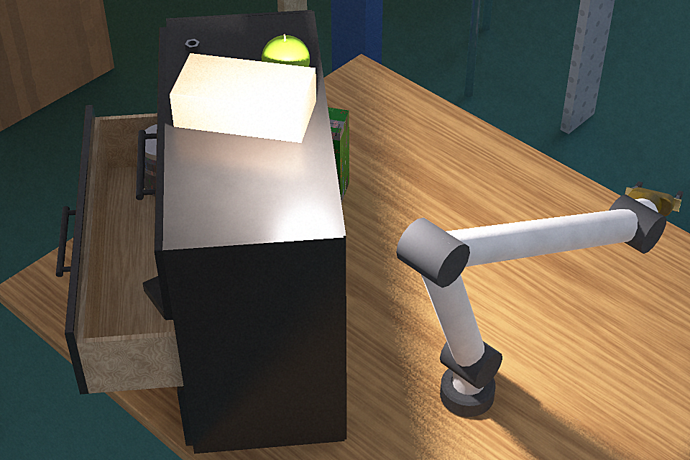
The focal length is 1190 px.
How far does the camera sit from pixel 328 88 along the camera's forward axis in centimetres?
241.1

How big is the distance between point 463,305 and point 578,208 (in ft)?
2.04

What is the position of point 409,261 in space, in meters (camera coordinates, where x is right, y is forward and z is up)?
(0.081, 1.512, -0.041)

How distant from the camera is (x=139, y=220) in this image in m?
1.92

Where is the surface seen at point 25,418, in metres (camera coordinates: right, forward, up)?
(-0.785, 2.936, -0.464)

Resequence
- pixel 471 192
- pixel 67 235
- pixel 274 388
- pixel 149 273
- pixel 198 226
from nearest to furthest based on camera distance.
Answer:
pixel 198 226 → pixel 274 388 → pixel 149 273 → pixel 471 192 → pixel 67 235

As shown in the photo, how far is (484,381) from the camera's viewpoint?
1777 mm

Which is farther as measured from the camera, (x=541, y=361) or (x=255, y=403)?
(x=541, y=361)

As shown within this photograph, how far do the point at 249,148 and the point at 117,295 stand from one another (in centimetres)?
35.2

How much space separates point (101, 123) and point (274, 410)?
0.57m

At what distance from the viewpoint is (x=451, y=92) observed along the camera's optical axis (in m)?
3.87

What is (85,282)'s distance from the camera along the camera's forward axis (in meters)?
1.68

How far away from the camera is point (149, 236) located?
6.214 ft

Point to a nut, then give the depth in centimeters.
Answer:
[192,45], 177.1 centimeters

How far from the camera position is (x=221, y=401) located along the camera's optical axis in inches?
66.77

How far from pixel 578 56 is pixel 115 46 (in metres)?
1.57

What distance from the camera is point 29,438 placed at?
289.4 cm

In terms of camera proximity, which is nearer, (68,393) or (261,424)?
(261,424)
